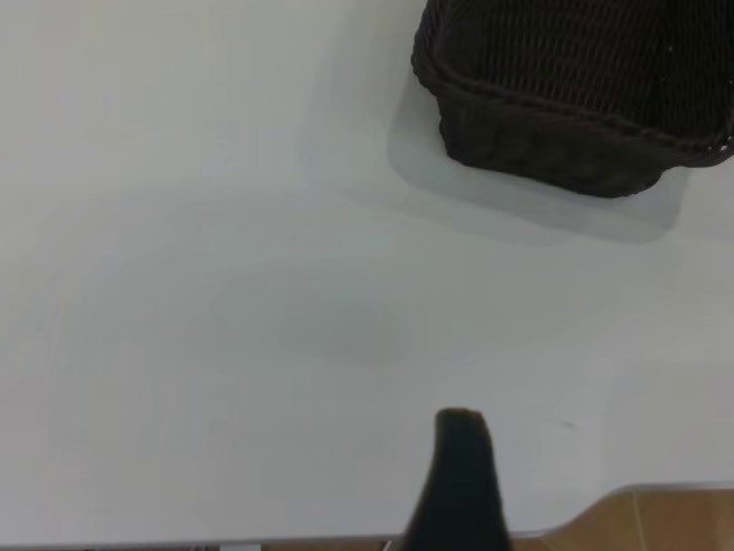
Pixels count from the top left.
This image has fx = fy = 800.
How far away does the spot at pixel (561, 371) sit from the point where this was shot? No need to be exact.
The camera is 49 cm from the spot at pixel (561, 371).
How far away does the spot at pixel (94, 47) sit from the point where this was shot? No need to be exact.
The camera is 59 cm from the spot at pixel (94, 47).
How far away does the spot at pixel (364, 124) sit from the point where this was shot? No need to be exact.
The camera is 57 cm from the spot at pixel (364, 124).
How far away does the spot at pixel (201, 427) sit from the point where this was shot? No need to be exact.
The camera is 47 cm from the spot at pixel (201, 427).
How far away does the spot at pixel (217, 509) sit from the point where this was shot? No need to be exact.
The camera is 45 cm from the spot at pixel (217, 509).
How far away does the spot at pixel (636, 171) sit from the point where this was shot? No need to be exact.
The camera is 49 cm from the spot at pixel (636, 171).
